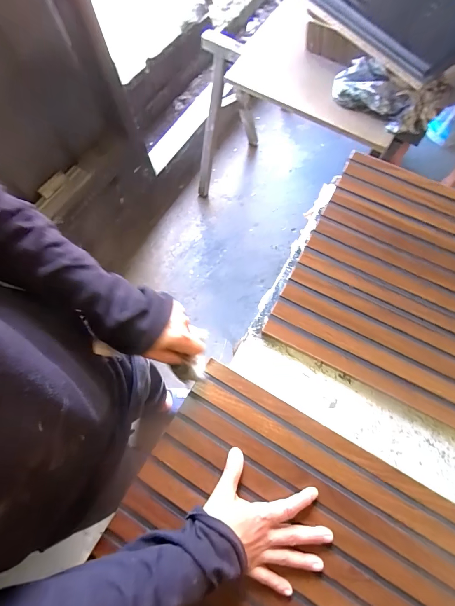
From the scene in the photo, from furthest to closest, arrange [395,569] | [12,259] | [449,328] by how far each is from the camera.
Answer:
[449,328] → [395,569] → [12,259]

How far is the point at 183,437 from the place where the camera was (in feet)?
1.297

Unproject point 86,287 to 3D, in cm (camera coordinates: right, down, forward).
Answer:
(-15.4, -1.6, 33.1)

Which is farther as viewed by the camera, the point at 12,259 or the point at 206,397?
the point at 206,397

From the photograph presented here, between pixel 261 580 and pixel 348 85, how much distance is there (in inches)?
47.86

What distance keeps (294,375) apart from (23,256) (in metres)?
0.360

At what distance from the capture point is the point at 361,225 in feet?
1.627

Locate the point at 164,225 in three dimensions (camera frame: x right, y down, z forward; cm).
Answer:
(-30.9, -38.0, 148.6)

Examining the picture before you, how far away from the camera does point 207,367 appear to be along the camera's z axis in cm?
41.8

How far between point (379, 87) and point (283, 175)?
67.5 cm

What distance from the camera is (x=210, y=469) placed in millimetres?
379

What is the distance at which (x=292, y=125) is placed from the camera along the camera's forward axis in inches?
66.22

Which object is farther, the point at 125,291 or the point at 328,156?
the point at 328,156

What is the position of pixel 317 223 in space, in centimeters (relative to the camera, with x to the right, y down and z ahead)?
(15.1, -13.1, 49.3)

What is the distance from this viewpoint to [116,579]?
249 mm

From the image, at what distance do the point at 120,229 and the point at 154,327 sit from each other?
3.583ft

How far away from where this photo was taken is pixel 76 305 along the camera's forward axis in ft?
1.136

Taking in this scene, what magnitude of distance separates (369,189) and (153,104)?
5.947 feet

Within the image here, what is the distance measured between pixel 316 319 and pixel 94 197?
101.4cm

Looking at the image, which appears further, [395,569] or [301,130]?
[301,130]

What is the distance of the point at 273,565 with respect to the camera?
336 millimetres

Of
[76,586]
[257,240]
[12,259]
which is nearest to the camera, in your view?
[76,586]

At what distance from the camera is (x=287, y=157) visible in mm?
1584
